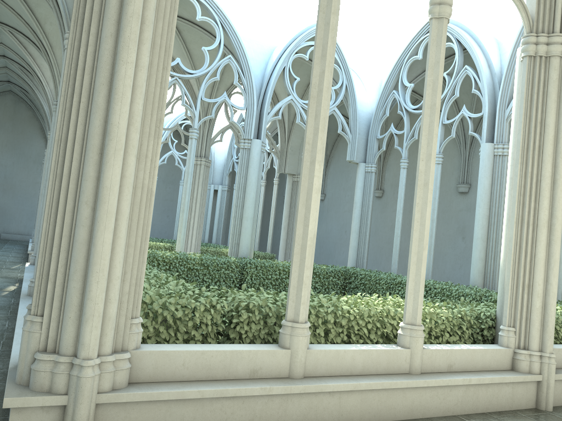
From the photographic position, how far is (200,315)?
4120 millimetres

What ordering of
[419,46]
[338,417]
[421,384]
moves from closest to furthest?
[338,417], [421,384], [419,46]

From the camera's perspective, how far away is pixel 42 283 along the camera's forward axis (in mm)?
3202

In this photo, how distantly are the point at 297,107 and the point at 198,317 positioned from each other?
34.1 feet

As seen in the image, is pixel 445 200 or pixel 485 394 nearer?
pixel 485 394

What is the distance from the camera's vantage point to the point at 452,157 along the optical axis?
17428 mm

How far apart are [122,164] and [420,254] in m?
2.88

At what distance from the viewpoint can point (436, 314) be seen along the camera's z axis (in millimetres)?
5298

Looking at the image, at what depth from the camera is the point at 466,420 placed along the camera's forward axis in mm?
4498

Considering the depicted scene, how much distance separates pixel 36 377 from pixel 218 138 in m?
24.9

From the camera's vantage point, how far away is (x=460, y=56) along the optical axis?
12.0m

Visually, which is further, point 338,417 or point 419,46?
point 419,46

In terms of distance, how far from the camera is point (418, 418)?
4.40 metres

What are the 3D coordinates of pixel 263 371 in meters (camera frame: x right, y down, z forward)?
(-0.14, 1.28, 3.87)

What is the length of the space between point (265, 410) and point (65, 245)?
190 centimetres

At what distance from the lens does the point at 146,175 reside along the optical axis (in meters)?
3.47

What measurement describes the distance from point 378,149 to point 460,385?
16894mm

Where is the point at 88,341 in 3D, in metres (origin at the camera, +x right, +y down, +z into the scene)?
(-1.22, 0.83, 3.08)

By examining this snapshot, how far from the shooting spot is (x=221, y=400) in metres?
3.55

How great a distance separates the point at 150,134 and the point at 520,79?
4345 mm

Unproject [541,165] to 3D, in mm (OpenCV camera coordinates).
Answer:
(2858, -491, 5342)

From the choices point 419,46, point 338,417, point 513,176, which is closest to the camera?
point 338,417

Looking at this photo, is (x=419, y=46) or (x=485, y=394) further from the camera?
(x=419, y=46)
